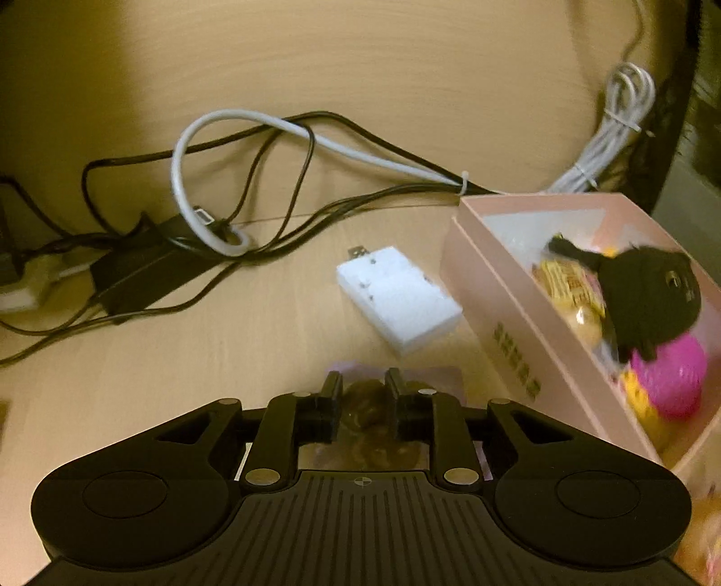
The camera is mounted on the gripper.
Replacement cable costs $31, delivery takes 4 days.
Q1. Quick one: the box seen at column 509, row 316 or the spot at pixel column 289, row 404, which is farther out from the camera?
A1. The box seen at column 509, row 316.

Q2. Tell me the distance from the camera to the black power brick seen at column 135, row 275.
A2. About 20.3 centimetres.

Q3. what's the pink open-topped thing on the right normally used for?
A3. It's a box for holding and storing small items.

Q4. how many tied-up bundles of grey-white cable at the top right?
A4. One

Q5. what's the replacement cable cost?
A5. $31

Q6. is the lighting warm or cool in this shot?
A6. Warm, yellowish

Q7. Report the depth value at the white adapter block seen at column 399, row 304.
A7. About 20.4 centimetres.

